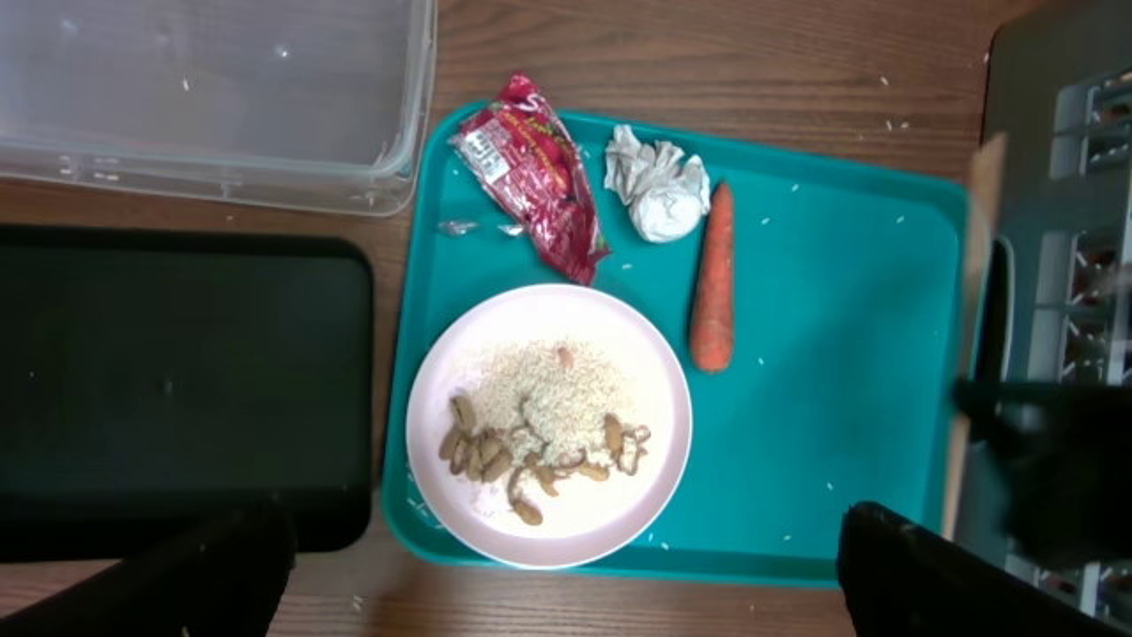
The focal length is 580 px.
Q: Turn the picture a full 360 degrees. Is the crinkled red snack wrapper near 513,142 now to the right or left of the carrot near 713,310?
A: left
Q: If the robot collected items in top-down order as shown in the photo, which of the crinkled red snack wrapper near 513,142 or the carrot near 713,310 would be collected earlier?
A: the crinkled red snack wrapper
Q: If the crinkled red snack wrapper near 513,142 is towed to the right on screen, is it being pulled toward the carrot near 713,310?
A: yes
